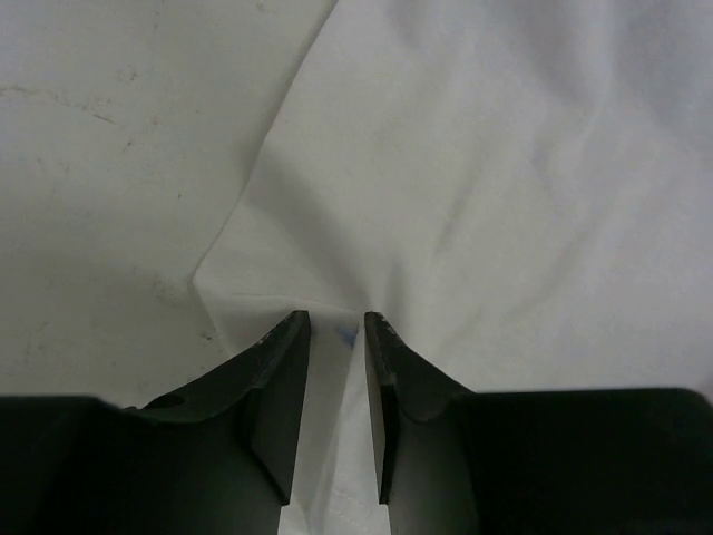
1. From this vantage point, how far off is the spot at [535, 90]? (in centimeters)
About 16.4 cm
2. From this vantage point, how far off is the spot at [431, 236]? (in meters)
About 0.162 m
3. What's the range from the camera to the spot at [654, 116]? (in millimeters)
About 176 mm
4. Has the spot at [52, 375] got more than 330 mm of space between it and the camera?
No
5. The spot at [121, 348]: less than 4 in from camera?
No
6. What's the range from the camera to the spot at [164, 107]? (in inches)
About 5.5 in
